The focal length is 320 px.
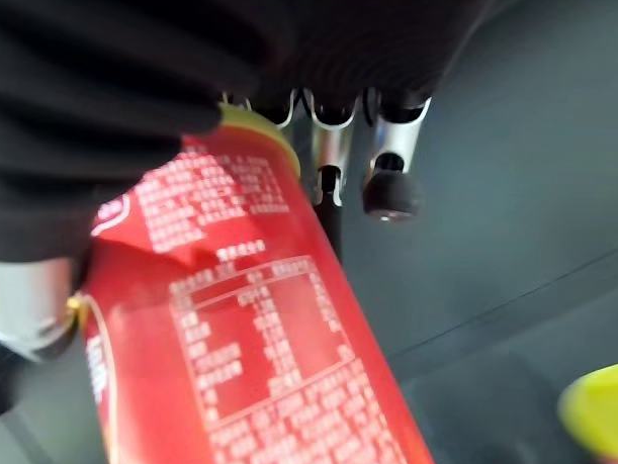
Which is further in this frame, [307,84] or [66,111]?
[307,84]

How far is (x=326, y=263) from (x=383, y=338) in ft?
1.155

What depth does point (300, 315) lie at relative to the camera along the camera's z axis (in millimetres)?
73

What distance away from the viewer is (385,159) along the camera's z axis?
0.416 ft

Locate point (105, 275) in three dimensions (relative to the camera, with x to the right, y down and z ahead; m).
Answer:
(-0.046, 0.010, 0.071)

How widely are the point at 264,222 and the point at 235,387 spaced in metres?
0.038

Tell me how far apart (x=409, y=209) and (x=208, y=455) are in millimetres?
94

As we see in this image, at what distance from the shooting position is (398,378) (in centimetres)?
39.5

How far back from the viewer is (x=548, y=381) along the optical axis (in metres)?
0.348

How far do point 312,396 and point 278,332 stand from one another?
0.015 metres

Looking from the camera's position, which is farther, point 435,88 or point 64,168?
point 435,88

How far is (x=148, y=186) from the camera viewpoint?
3.02 inches

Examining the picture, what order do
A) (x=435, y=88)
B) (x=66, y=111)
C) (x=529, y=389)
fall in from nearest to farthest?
(x=66, y=111), (x=435, y=88), (x=529, y=389)

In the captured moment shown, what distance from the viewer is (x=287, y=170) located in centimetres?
9.2

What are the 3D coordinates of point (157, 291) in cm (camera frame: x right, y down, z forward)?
(-3.3, 1.3, 6.9)

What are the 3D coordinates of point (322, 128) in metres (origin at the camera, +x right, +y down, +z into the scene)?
(0.005, -0.040, 0.128)

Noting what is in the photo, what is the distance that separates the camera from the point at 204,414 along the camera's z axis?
61mm

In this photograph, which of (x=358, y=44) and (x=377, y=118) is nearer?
(x=358, y=44)

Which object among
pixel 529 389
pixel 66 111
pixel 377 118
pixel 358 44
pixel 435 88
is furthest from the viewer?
pixel 529 389

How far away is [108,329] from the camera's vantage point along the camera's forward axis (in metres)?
0.068

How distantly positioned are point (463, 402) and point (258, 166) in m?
0.412

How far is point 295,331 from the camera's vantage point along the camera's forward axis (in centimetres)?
7.1
